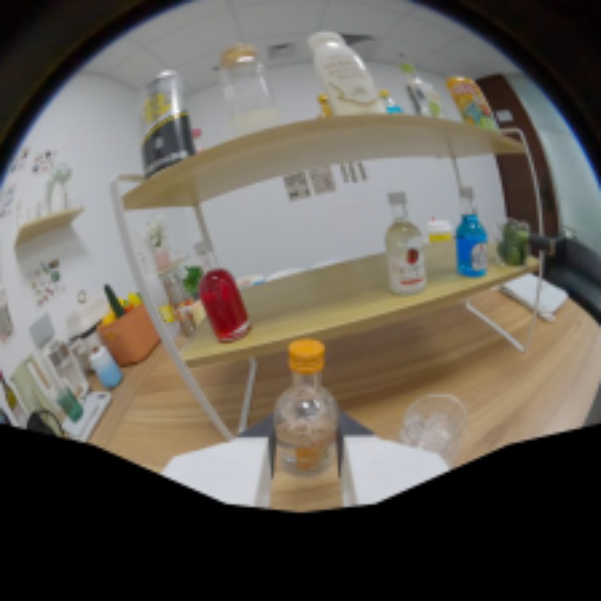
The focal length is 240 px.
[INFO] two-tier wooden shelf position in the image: (336, 288)
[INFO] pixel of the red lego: can't see any red lego
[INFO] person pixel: no person visible
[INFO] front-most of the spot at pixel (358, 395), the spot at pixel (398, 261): the spot at pixel (398, 261)
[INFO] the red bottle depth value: 20.6 centimetres
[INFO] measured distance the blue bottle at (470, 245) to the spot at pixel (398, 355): 23.0 centimetres
